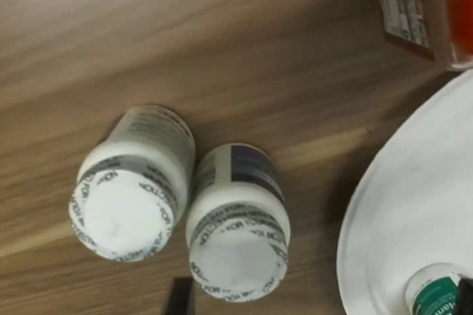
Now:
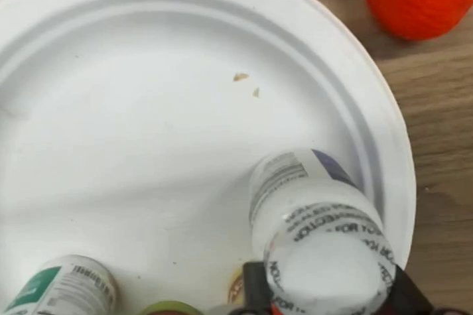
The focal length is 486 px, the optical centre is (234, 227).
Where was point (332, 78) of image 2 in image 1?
out of view
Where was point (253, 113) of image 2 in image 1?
out of view
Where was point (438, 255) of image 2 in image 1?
out of view
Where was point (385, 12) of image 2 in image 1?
out of view
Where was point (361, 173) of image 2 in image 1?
out of view
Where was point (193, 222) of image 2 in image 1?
out of view
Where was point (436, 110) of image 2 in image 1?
out of view
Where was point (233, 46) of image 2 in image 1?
out of view
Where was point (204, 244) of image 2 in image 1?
out of view
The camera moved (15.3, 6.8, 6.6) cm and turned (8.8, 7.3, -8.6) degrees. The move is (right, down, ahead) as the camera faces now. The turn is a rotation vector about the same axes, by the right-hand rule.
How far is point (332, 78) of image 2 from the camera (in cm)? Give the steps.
In image 1: out of view, so can't triangulate
Depth by eye ≈ 19.4 cm
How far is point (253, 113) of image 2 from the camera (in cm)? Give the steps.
In image 1: out of view, so can't triangulate
Depth by eye ≈ 21.2 cm
